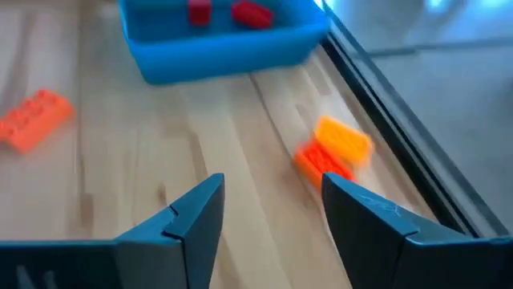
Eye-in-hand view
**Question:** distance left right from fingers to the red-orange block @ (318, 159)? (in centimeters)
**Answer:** It comes to 5.7 centimeters to the right.

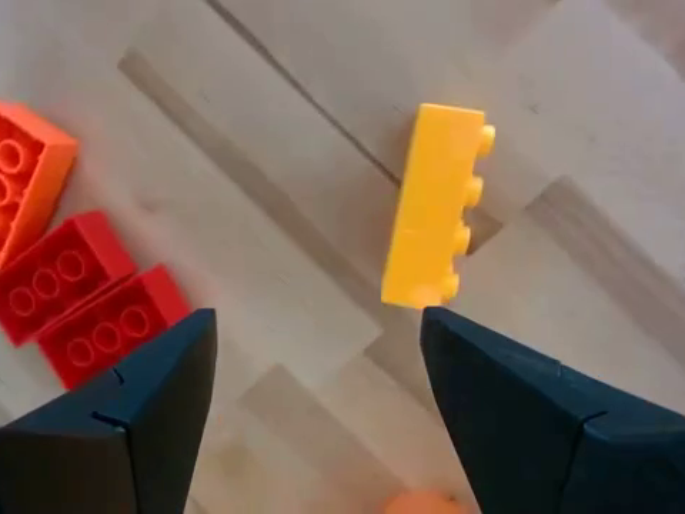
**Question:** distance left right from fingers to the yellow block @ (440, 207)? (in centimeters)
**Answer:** It comes to 3.7 centimeters to the right.

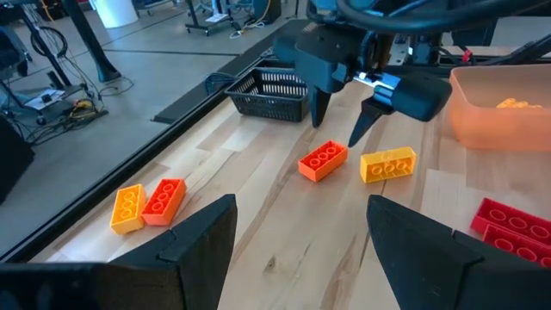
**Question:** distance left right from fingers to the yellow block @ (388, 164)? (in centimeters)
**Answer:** It comes to 12.6 centimeters to the right.

